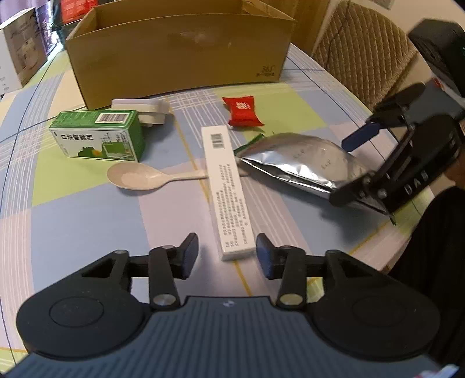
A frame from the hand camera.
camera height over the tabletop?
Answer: 19.9 centimeters
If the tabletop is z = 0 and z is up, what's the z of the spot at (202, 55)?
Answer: 6.3 centimeters
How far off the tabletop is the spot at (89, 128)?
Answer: 5.4 centimeters
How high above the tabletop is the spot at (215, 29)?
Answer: 10.5 centimeters
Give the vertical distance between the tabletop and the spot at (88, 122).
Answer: 5.5 centimeters
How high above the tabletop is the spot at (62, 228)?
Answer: 0.0 centimeters
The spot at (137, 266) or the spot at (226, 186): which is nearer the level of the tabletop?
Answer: the spot at (226, 186)
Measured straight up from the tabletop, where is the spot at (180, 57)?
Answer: 6.4 centimeters
